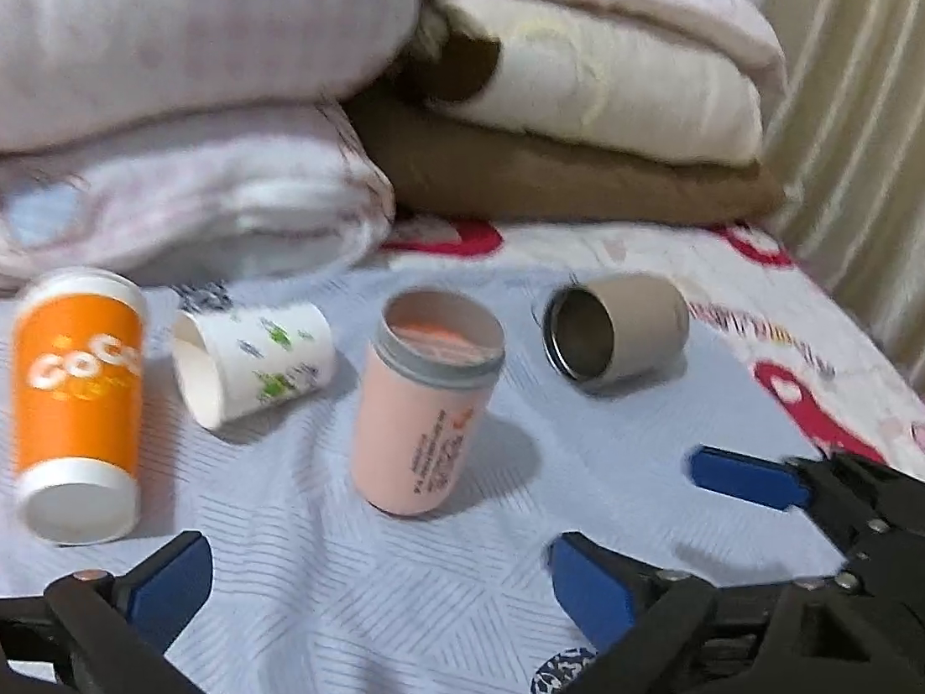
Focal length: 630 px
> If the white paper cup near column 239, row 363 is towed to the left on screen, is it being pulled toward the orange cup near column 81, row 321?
yes
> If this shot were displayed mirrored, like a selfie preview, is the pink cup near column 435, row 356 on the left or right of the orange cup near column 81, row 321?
left
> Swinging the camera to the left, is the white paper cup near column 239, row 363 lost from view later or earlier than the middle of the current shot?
later
